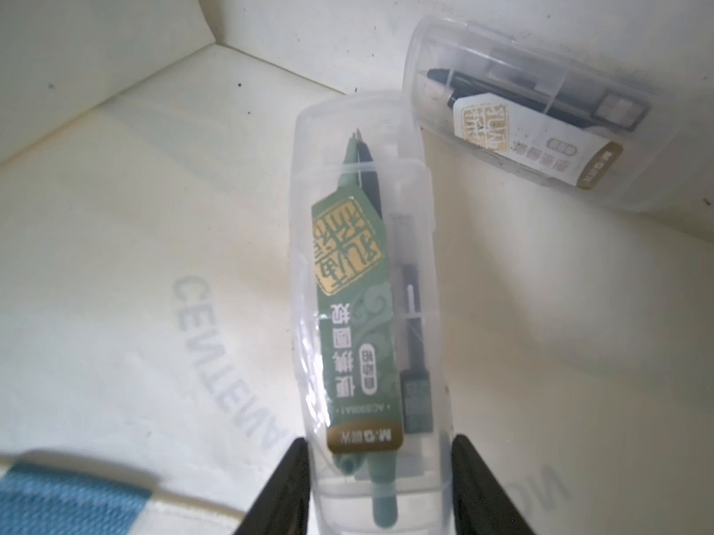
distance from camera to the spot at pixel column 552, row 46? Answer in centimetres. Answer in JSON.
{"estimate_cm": 12.1}
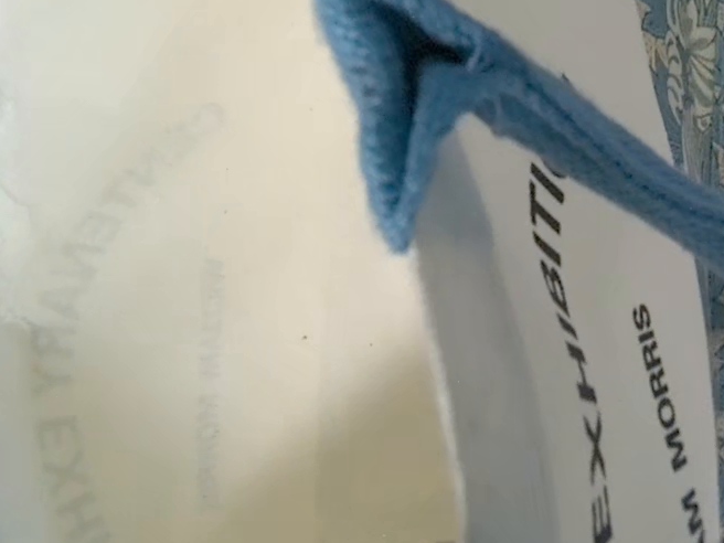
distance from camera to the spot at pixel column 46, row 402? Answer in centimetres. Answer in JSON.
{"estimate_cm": 26.4}
